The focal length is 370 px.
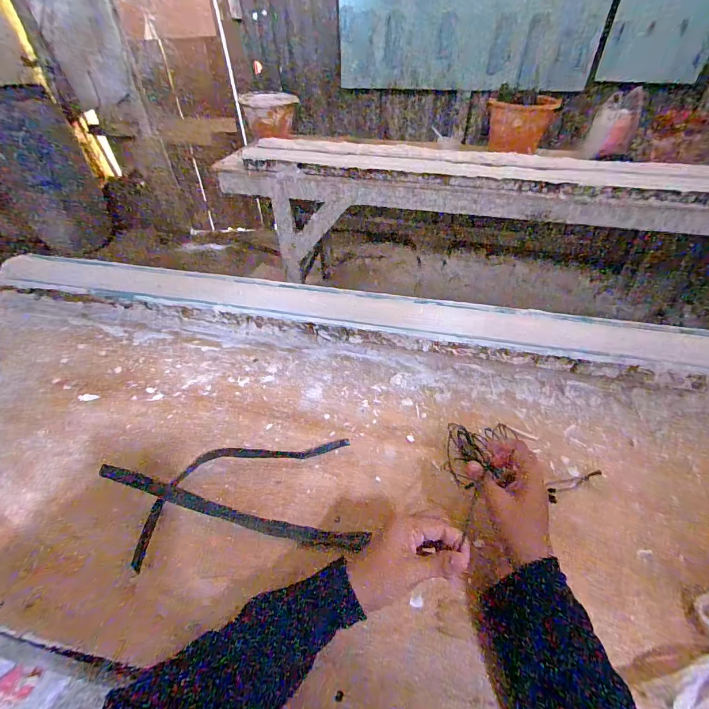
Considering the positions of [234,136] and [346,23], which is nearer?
[346,23]

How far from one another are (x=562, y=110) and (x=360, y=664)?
6.100ft

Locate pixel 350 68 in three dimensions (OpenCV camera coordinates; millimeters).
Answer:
(-25, -1630, 2108)

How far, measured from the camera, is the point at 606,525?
0.442m

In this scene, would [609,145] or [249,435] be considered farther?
[609,145]

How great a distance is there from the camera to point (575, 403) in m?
0.573

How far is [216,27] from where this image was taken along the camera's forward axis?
2.094 meters

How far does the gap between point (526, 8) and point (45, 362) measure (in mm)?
2401

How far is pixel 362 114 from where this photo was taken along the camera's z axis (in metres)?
2.245

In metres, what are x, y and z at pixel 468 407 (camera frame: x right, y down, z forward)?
(0.177, 0.082, 0.572)

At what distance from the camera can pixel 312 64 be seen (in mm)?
2136

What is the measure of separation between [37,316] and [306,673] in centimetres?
82.0

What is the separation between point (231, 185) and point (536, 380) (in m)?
1.341

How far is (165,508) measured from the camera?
449mm

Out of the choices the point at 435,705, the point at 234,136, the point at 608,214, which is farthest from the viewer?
the point at 234,136

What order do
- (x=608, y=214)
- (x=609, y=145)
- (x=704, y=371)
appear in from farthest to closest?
1. (x=609, y=145)
2. (x=608, y=214)
3. (x=704, y=371)

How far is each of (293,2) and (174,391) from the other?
2.374m

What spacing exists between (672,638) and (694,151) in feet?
5.872

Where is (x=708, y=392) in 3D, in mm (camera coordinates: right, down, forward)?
(536, 58, 559)

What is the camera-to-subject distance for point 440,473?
48.5 centimetres

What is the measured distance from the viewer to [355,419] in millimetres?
556

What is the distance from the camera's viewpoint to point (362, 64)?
6.781 ft
